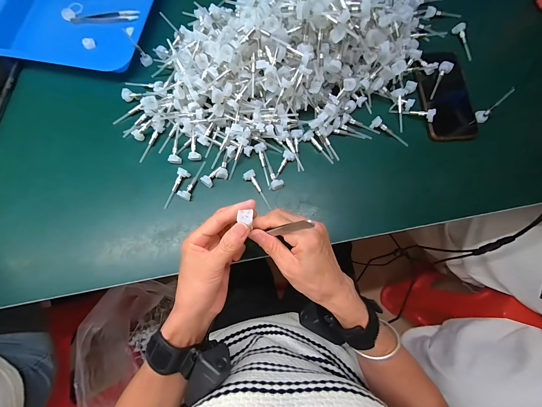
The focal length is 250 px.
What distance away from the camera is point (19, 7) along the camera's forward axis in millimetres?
445

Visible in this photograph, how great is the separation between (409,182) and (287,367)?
0.317 meters

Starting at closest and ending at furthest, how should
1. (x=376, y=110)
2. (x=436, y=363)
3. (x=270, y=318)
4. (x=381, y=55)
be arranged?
1. (x=381, y=55)
2. (x=376, y=110)
3. (x=270, y=318)
4. (x=436, y=363)

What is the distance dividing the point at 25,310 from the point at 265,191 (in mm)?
646

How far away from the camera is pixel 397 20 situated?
15.20 inches

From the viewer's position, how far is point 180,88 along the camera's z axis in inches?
14.49

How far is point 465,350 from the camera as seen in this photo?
0.527 metres

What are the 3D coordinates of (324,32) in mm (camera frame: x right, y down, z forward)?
(75, -238, 344)

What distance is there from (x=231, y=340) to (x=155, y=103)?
39.2cm

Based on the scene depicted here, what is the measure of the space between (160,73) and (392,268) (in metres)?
1.002

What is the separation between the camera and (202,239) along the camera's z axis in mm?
272

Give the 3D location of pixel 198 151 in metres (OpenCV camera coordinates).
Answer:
(-0.114, -0.082, 0.386)

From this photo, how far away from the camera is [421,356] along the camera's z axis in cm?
56.9

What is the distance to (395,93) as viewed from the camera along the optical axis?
1.297 feet

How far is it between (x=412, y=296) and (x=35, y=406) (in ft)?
3.460

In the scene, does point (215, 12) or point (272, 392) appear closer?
point (272, 392)

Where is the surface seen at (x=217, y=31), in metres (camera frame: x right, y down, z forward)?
(-0.076, -0.246, 0.353)

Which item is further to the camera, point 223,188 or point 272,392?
point 223,188

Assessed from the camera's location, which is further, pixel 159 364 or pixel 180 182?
pixel 180 182

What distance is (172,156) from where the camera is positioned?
0.376 m

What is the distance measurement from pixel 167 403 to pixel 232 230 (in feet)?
0.694

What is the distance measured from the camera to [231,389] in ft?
0.829

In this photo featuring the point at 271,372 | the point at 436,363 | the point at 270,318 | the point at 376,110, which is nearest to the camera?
the point at 271,372
